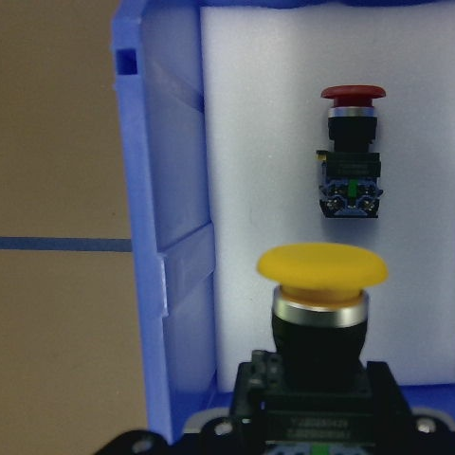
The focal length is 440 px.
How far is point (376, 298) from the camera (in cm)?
30.0
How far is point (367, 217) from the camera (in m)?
0.266
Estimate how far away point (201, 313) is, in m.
0.266
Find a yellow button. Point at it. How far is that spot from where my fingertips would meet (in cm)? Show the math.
Where the fingertips would meet: at (319, 386), depth ≈ 16.0 cm
Yellow button: at (336, 270), depth ≈ 13.9 cm
Ahead = object depth − fingertip depth = 13.9 − 16.0 = -2.1 cm
Right of the fingertips ≈ 0.4 cm
Down from the fingertips ≈ -4.4 cm
Distance = √(ahead² + right² + down²) = √((-2.1)² + 0.4² + (-4.4)²) = 4.9 cm
